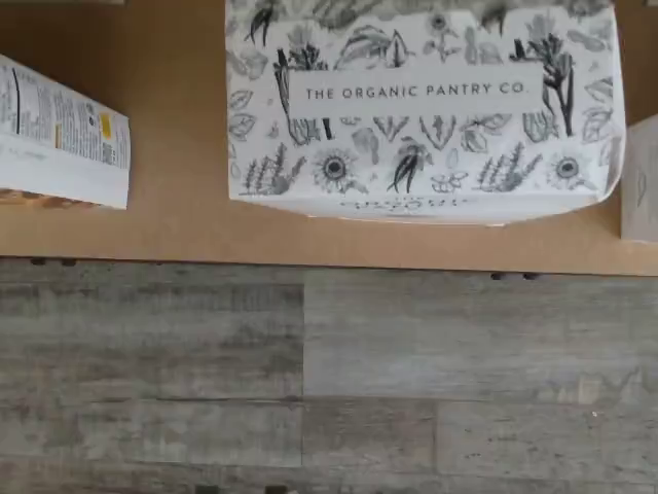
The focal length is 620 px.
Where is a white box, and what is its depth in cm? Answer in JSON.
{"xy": [377, 110], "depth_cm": 19.0}
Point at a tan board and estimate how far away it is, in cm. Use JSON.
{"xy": [147, 57], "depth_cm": 38.8}
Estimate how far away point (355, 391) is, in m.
0.453
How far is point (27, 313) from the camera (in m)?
0.476
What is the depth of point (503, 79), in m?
0.184
